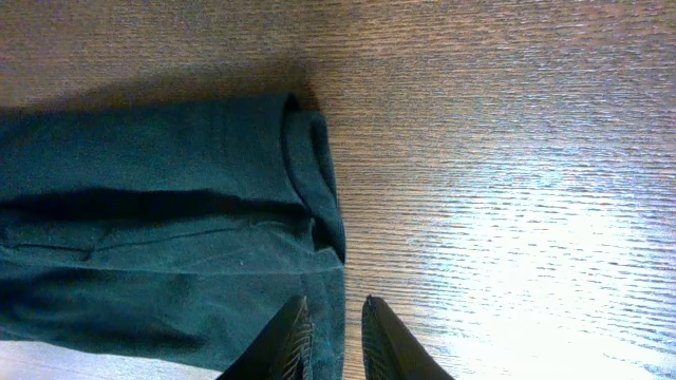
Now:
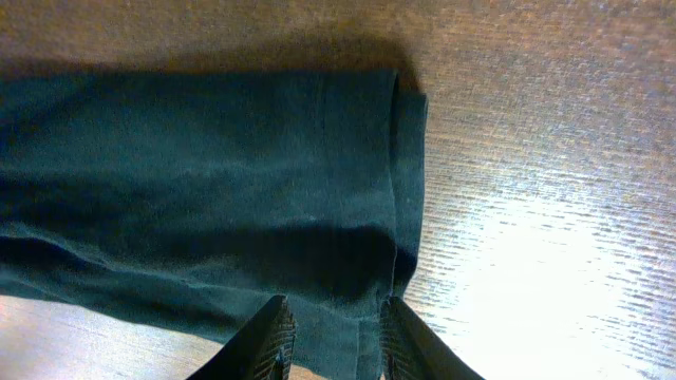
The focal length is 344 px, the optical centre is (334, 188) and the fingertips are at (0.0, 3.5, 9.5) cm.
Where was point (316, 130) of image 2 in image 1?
[219, 152]
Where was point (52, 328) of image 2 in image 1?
[28, 372]
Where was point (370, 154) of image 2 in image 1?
[269, 170]
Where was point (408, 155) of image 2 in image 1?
[303, 169]
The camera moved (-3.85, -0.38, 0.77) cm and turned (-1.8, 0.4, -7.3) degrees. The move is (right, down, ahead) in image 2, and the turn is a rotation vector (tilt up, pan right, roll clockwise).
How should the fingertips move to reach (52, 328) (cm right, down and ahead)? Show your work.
Match in image 1: (28, 372)
Lens distortion: small
With the camera's turn undone = (28, 372) rotated by (1.8, -0.4, 7.3) degrees = (8, 320)
Shift in x = 8 - 52 = -44 px
Pixels from centre = 8 - 334 = -326 px
Depth = (focal length · move right - pixels from centre · move ahead) / shift = (344 · (-3.85) - (-326) · 0.77) / (-44) = (-1324.4 - (-251.02)) / (-44) = -1073.38 / (-44) = 24.4 cm
Right of the camera ≈ -20.3 cm
Down from the camera ≈ 10.0 cm
From the fingertips = (right, down, depth) - fingertips = (-20.3, 10.0, 24.4) - (0.0, 3.5, 9.5) = (-20.3, 6.5, 14.9) cm
Between the fingers? no
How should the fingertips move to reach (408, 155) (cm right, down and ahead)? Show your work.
Match in image 1: (303, 169)
Lens distortion: small
With the camera's turn undone = (303, 169) rotated by (1.8, -0.4, 7.3) degrees = (304, 154)
Shift in x = 304 - 408 = -104 px
Pixels from centre = 304 - 334 = -30 px
Depth = (focal length · move right - pixels from centre · move ahead) / shift = (344 · (-3.85) - (-30) · 0.77) / (-104) = (-1324.4 - (-23.1)) / (-104) = -1301.3 / (-104) = 12.5 cm
Right of the camera = (x - centre x) · depth / focal length = (408 - 334) · 12.5 / 344 = 2.7 cm
Down from the camera = (y - centre y) · depth / focal length = (155 - 188) · 12.5 / 344 = -1.2 cm
From the fingertips = (right, down, depth) - fingertips = (2.7, -1.2, 12.5) - (0.0, 3.5, 9.5) = (2.7, -4.7, 3.0) cm
Between the fingers? no
